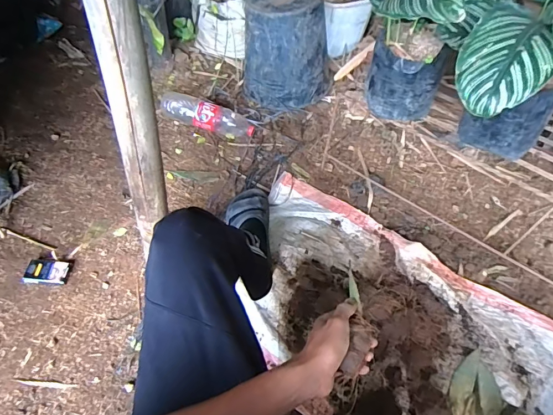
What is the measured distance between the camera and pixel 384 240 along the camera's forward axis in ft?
3.42

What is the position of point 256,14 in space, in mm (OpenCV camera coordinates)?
(-65, -594, 1221)

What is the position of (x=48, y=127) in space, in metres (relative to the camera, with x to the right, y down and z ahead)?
(-0.761, -0.268, 1.253)

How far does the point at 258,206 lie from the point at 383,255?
339 mm

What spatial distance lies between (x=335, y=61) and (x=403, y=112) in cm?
73.7

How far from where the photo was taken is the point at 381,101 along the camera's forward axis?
90.7 centimetres

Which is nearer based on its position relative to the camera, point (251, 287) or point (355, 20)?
point (251, 287)

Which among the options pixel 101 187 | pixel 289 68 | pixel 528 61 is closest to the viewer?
pixel 528 61

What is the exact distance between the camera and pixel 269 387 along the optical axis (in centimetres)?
42.4

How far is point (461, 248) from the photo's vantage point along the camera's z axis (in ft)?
3.44

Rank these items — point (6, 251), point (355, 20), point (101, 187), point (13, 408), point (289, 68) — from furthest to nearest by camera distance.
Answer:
point (355, 20), point (289, 68), point (101, 187), point (6, 251), point (13, 408)

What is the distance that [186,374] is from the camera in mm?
433

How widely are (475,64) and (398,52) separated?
21.5 centimetres

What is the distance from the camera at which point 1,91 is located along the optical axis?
1310mm

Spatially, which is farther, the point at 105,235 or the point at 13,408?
the point at 105,235

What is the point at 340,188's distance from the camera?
1157mm

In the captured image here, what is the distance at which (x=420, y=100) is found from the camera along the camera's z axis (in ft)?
2.91

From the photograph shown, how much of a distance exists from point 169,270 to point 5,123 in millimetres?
1100

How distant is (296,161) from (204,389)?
2.914ft

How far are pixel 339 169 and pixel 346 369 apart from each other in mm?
812

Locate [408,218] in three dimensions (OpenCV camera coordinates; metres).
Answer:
(0.362, 0.030, 1.126)

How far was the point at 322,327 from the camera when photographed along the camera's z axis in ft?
1.57

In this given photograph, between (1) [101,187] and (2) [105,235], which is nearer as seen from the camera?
(2) [105,235]
